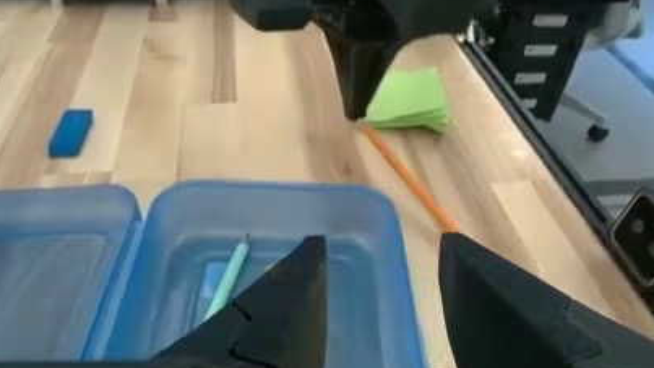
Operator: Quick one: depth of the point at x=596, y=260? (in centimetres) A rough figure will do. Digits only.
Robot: 34
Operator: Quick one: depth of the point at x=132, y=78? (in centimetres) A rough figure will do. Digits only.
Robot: 46
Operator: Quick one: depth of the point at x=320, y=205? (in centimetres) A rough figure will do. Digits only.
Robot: 32
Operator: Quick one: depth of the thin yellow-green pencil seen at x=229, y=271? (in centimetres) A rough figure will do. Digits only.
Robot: 30
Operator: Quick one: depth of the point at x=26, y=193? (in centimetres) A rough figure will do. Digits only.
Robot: 31
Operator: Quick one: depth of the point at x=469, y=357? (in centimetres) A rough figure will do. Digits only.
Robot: 9
